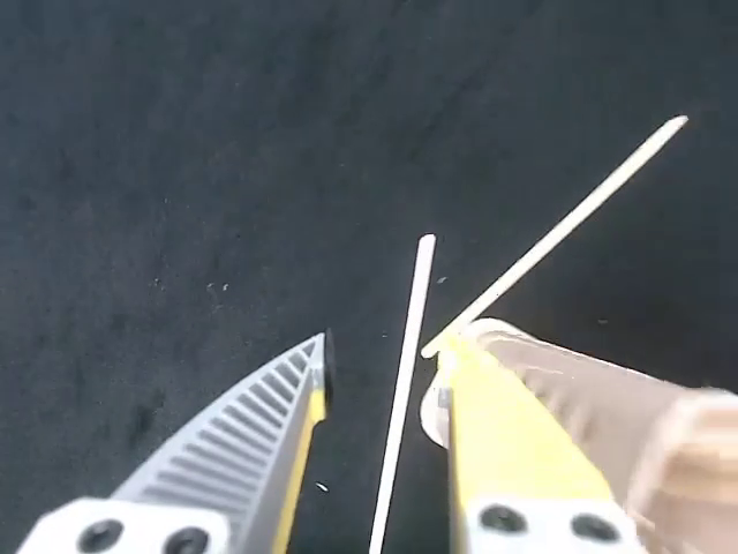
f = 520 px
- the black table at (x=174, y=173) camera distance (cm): 26.8
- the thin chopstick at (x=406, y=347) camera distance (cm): 28.1
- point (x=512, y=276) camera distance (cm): 28.8
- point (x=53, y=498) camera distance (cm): 26.0
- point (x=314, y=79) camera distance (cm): 27.7
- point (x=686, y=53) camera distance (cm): 30.1
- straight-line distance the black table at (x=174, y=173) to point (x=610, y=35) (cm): 25.1
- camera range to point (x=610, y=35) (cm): 29.6
